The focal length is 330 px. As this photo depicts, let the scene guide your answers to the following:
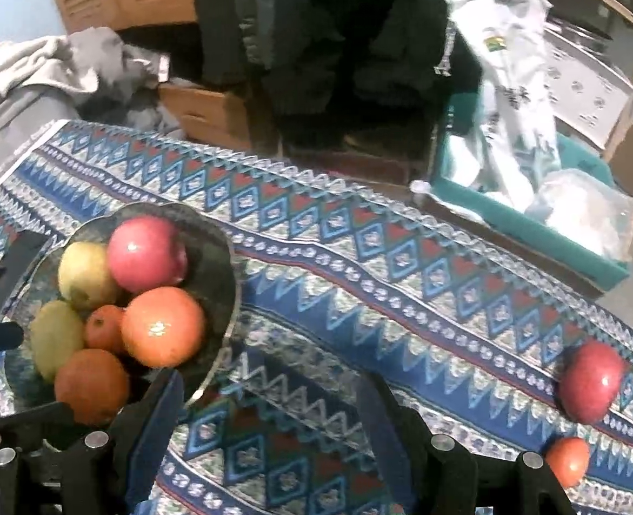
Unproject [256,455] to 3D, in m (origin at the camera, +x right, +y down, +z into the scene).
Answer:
(-0.038, 0.135, 0.197)

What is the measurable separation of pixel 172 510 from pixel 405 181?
0.66 m

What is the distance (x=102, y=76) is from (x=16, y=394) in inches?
28.78

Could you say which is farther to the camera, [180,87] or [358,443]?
[180,87]

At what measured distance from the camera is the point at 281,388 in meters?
0.22

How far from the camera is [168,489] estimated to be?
172 mm

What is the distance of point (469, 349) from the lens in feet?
0.86

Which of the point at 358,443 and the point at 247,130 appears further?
the point at 247,130

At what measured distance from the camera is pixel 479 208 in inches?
15.57

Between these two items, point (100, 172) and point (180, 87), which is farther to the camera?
point (180, 87)

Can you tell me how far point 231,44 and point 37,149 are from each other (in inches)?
15.32

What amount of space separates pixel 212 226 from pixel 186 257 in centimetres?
4.2

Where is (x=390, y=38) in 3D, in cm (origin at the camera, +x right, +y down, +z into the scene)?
(13.4, -36.0, 45.5)

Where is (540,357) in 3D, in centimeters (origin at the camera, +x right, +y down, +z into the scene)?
(21.8, 8.6, 25.6)

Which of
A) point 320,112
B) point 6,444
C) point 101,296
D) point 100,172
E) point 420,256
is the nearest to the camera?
point 6,444

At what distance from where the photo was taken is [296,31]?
40.3 centimetres

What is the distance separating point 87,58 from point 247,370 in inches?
29.35

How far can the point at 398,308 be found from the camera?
273mm

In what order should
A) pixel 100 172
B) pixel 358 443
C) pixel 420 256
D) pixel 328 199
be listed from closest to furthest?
pixel 358 443 < pixel 420 256 < pixel 328 199 < pixel 100 172

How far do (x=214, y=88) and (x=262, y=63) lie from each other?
0.33 meters

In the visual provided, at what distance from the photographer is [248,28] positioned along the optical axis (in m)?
0.47

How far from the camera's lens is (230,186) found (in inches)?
13.75

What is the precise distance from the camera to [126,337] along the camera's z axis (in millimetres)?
212
